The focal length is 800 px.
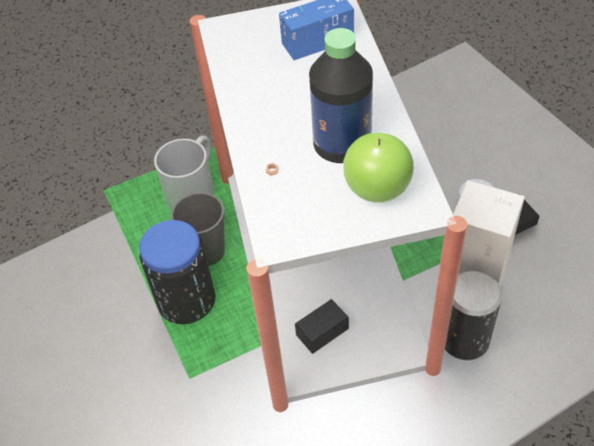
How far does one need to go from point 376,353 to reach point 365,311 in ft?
0.219

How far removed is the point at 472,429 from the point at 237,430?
29.7 centimetres

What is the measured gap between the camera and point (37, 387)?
3.526 ft

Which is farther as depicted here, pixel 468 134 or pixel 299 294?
pixel 468 134

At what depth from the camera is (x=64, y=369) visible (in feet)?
3.573

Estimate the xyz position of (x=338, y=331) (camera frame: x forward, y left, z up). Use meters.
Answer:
(1.069, -0.056, -0.145)

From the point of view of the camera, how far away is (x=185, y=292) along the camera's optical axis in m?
1.055

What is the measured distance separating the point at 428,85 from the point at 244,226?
1.432ft

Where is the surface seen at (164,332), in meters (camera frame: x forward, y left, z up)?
(1.116, 0.185, -0.153)

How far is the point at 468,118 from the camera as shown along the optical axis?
4.385 feet

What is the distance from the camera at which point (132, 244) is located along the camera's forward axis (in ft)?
3.981

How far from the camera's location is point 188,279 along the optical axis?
3.408 feet

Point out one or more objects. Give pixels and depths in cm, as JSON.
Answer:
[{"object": "cup", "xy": [203, 218], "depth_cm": 117.9}, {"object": "mug", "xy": [183, 163], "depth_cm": 126.3}, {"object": "nut", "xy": [272, 166], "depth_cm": 86.8}, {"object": "box", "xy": [313, 25], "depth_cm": 94.8}]

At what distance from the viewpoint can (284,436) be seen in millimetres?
1012

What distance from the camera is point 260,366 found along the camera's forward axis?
3.529 ft

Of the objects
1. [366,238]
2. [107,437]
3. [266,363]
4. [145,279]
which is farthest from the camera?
[145,279]

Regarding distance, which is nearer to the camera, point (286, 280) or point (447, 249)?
point (447, 249)

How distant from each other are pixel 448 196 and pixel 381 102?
35.5cm
